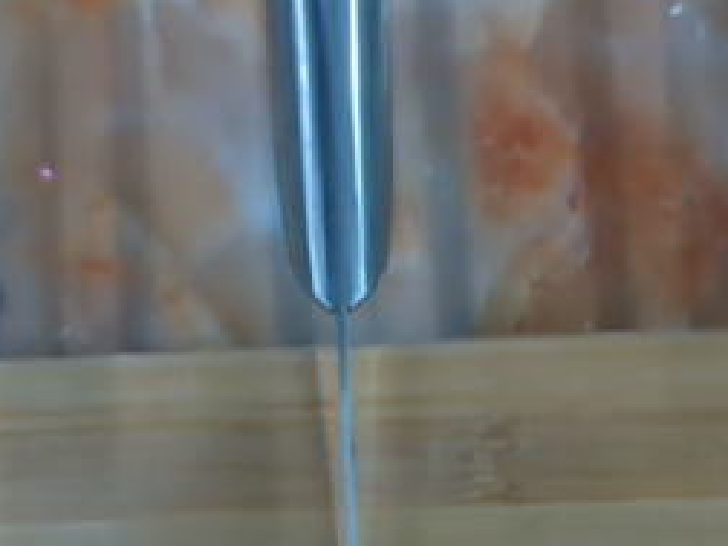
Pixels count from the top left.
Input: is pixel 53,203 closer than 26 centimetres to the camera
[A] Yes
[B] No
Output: B
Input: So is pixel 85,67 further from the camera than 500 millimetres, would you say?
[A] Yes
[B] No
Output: B
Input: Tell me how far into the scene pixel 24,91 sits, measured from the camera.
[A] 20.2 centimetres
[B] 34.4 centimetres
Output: B
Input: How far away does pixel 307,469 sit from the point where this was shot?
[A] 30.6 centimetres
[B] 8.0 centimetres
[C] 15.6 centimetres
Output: A
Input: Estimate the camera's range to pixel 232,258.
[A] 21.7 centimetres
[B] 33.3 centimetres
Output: B
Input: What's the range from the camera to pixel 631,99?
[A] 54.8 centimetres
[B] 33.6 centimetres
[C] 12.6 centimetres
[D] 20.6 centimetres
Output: B
